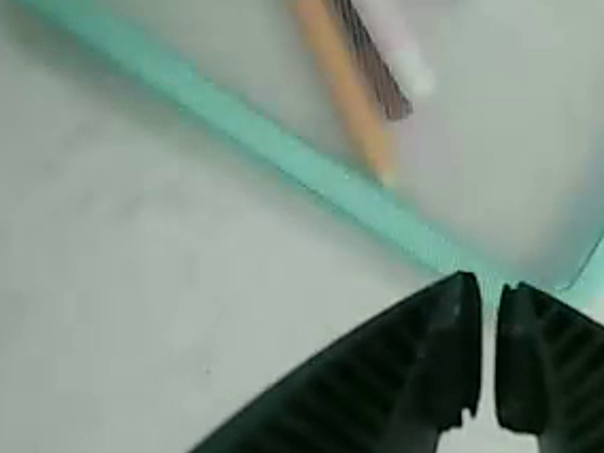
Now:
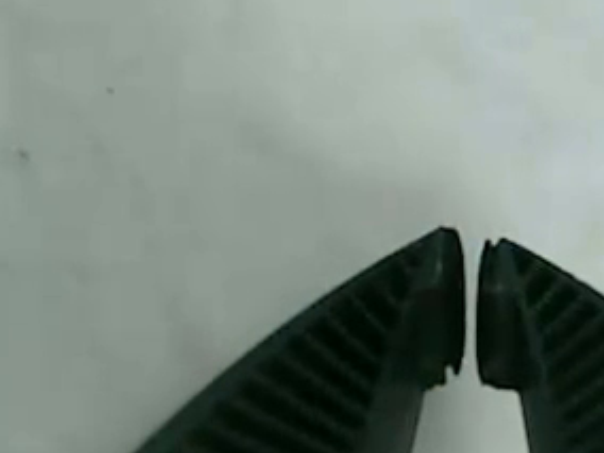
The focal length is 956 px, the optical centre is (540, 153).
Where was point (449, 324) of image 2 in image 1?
on the gripper
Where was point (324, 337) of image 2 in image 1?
on the gripper
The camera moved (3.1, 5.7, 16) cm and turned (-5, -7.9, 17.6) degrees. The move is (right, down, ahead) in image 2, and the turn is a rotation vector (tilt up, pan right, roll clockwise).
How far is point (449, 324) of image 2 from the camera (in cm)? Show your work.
Same point in image 1: it moves with the camera, so can't triangulate
Depth ≈ 12.7 cm
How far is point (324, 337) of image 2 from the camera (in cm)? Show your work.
Same point in image 1: it moves with the camera, so can't triangulate
Depth ≈ 11.2 cm
